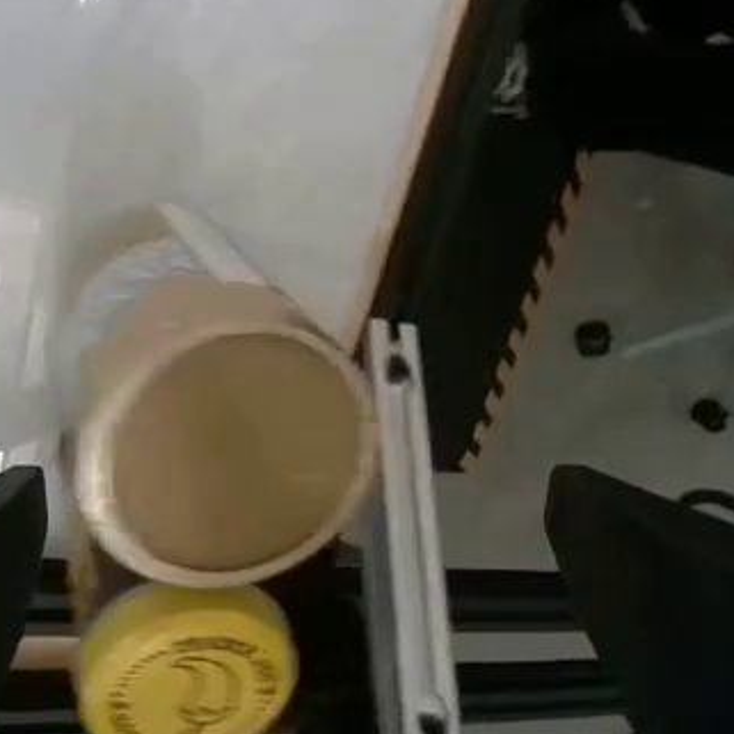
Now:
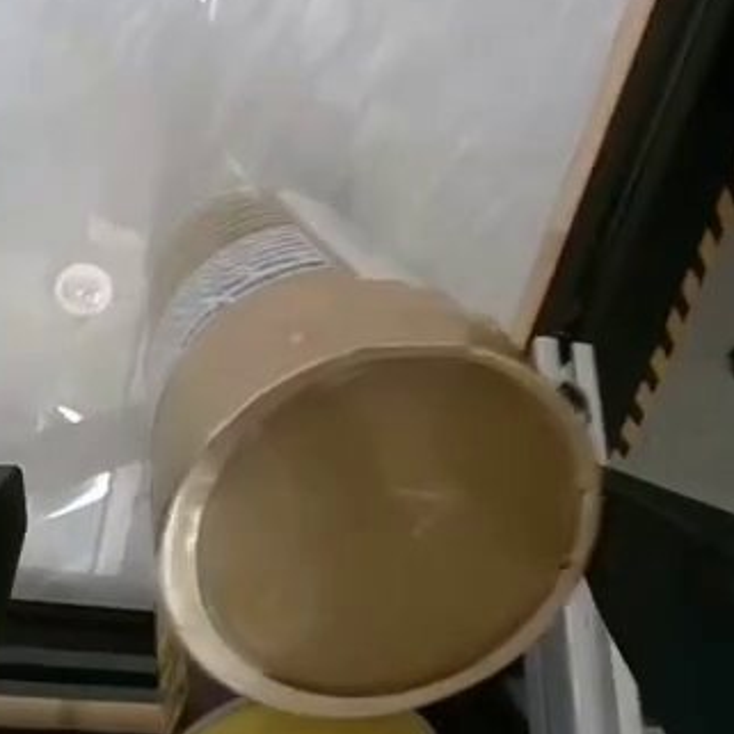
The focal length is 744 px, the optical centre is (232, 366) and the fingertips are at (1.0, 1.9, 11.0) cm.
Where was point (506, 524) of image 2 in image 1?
[315, 446]
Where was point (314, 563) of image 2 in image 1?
[189, 482]
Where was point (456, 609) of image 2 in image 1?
[285, 506]
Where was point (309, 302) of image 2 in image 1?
[183, 298]
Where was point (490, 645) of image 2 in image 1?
[310, 531]
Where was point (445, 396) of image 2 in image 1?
[268, 362]
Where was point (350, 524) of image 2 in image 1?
[213, 454]
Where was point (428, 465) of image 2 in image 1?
[261, 411]
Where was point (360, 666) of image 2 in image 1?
[222, 551]
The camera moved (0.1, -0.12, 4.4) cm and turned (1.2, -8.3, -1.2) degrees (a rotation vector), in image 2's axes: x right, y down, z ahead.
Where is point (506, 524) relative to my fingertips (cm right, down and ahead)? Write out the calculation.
Match in image 1: (315, 446)
Lens distortion: small
With the camera's turn undone = (315, 446) rotated by (-1.2, 8.3, 1.2) degrees = (425, 467)
Shift in x = 425 - 506 = -81 px
Pixels from centre = 425 - 232 = 193 px
Depth = (focal length * move right - pixels from centre * move ahead) / shift = (744 * 0.1 - 193 * 4.4) / (-81) = (74.4 - 849.2) / (-81) = -774.8 / (-81) = 9.6 cm
Right of the camera = (x - centre x) * depth / focal length = (506 - 232) * 9.6 / 744 = 3.5 cm
Down from the camera = (y - centre y) * depth / focal length = (524 - 366) * 9.6 / 744 = 2.0 cm
Offset = (right, down, depth) - fingertips = (3.5, 2.0, 9.6) - (1.0, 1.9, 11.0) = (2.5, 0.1, -1.4) cm
Would closing now pinch that exact spot? maybe
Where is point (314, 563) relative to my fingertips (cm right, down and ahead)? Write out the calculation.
Match in image 1: (189, 482)
Lens distortion: small
With the camera's turn undone = (189, 482) rotated by (-1.2, 8.3, 1.2) degrees = (294, 498)
Shift in y = 498 - 563 = -65 px
Pixels from centre = 498 - 366 = 132 px
Depth = (focal length * move down - pixels from centre * move ahead) / shift = (744 * (-0.12) - 132 * 4.4) / (-65) = (-89.28 - 580.8) / (-65) = -670.08 / (-65) = 10.3 cm
Right of the camera = (x - centre x) * depth / focal length = (314 - 232) * 10.3 / 744 = 1.1 cm
Down from the camera = (y - centre y) * depth / focal length = (563 - 366) * 10.3 / 744 = 2.7 cm
Offset = (right, down, depth) - fingertips = (1.1, 2.7, 10.3) - (1.0, 1.9, 11.0) = (0.1, 0.8, -0.7) cm
Would closing now pinch that exact spot? yes
